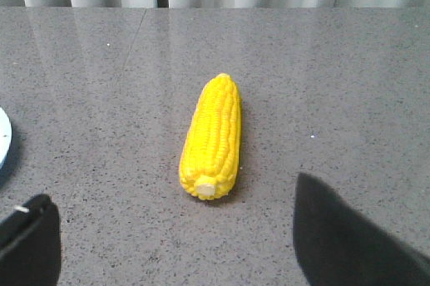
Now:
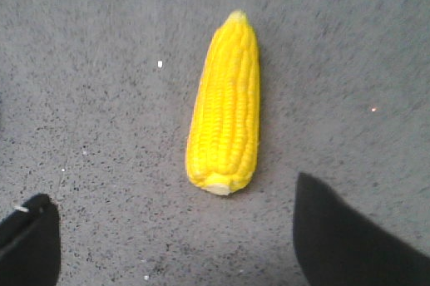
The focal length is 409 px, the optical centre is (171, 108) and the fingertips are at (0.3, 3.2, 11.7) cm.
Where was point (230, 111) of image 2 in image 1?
[216, 130]
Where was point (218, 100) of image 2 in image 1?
[206, 123]
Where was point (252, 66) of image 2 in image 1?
[234, 104]
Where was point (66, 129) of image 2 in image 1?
[79, 158]
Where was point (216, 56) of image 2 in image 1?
[205, 98]
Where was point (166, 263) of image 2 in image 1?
[160, 254]
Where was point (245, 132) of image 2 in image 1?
[228, 145]
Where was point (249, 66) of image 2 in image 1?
[231, 103]
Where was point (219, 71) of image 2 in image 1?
[207, 105]
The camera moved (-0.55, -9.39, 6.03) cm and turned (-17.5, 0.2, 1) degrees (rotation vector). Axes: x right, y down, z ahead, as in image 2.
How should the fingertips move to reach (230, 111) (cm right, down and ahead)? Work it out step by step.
Match in image 1: (216, 130)
Lens distortion: small
Corrected for the turn = (216, 130) rotated by (17.5, -0.2, -1) degrees = (215, 2)
Parallax in y = 2 - 111 = -109 px
Pixels from centre = 2 - 108 = -106 px
Depth = (focal length × move down - pixels from centre × move ahead) / parallax = (409 × (-9.39) - (-106) × 6.03) / (-109) = (-3840.51 - (-639.18)) / (-109) = -3201.33 / (-109) = 29.4 cm
Right of the camera = (x - centre x) × depth / focal length = (230 - 171) × 29.4 / 409 = 4.2 cm
Down from the camera = (y - centre y) × depth / focal length = (111 - 108) × 29.4 / 409 = 0.2 cm
Offset = (right, down, depth) - fingertips = (4.2, 0.2, 29.4) - (0.3, 3.2, 11.7) = (3.9, -3.0, 17.7) cm
Between the fingers? no
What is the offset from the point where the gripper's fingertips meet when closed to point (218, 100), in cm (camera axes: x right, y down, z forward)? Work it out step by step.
Match in image 1: (206, 123)
Lens distortion: small
Corrected for the turn = (206, 123) rotated by (17.5, -0.2, -1) degrees = (205, -5)
Parallax in y = -5 - 100 = -105 px
Pixels from centre = -5 - 108 = -113 px
Depth = (focal length × move down - pixels from centre × move ahead) / parallax = (409 × (-9.39) - (-113) × 6.03) / (-105) = (-3840.51 - (-681.39)) / (-105) = -3159.12 / (-105) = 30.1 cm
Right of the camera = (x - centre x) × depth / focal length = (218 - 171) × 30.1 / 409 = 3.5 cm
Down from the camera = (y - centre y) × depth / focal length = (100 - 108) × 30.1 / 409 = -0.6 cm
Offset = (right, down, depth) - fingertips = (3.5, -0.6, 30.1) - (0.3, 3.2, 11.7) = (3.2, -3.8, 18.4) cm
Between the fingers? no
